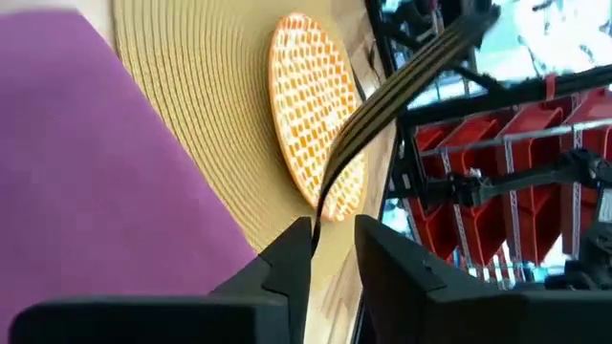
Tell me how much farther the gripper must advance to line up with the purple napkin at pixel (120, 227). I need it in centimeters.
approximately 3cm
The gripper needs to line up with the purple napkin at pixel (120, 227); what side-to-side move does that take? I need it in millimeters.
left by 100mm
